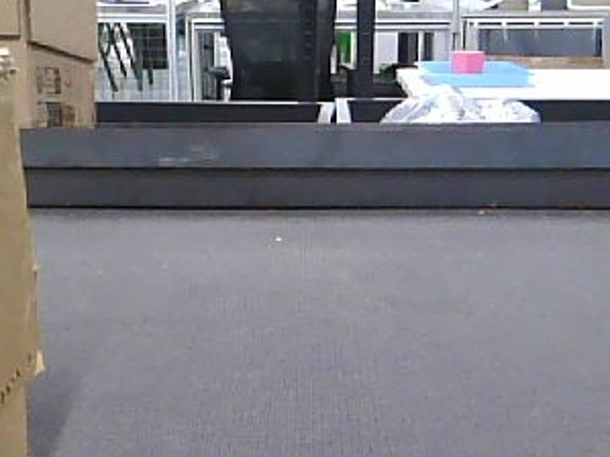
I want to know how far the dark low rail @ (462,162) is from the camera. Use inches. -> 41.8 in.
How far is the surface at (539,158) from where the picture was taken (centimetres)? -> 105.4 cm.
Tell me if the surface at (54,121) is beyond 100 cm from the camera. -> Yes.
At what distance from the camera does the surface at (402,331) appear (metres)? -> 0.663 m.
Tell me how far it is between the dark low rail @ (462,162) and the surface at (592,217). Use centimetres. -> 20.6 cm.
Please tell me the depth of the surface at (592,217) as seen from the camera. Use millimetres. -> 884 mm.
